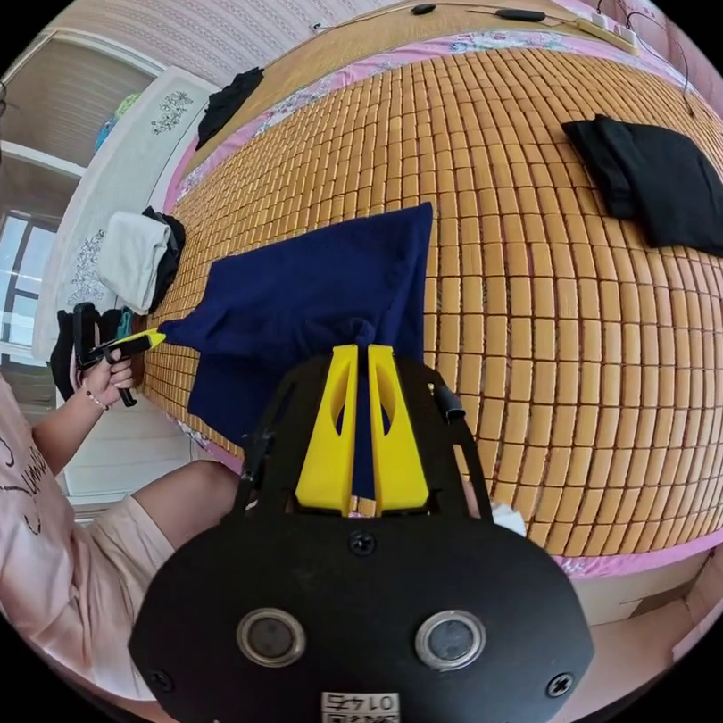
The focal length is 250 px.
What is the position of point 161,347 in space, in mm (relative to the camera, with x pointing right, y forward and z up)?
(-608, 616, 34)

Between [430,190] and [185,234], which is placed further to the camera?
[185,234]

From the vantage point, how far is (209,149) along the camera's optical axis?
735 millimetres

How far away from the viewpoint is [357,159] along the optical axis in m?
0.32

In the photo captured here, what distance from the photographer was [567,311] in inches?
7.14

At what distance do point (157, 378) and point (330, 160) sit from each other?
75.4 centimetres

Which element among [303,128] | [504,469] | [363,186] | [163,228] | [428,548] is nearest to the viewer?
[428,548]

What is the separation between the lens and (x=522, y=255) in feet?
0.67

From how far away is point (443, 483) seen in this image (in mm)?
62

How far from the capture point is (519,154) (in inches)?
7.88

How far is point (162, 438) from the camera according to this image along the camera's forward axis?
1.20 metres

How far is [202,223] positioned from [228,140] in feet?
1.43

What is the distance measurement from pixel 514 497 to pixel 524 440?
2.27 inches

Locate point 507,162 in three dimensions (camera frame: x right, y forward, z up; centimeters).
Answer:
(17.6, 20.9, 23.7)

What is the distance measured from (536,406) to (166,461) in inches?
70.86

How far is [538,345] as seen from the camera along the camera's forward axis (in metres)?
0.19

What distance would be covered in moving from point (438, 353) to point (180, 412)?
0.59 meters

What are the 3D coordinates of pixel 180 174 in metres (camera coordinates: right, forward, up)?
(-0.946, 0.862, 0.947)

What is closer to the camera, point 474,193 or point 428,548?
point 428,548

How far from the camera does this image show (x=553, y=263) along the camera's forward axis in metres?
0.19

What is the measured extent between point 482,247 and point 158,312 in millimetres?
915

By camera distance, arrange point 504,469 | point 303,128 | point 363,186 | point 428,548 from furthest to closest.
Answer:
1. point 303,128
2. point 363,186
3. point 504,469
4. point 428,548

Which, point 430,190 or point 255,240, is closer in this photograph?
point 430,190
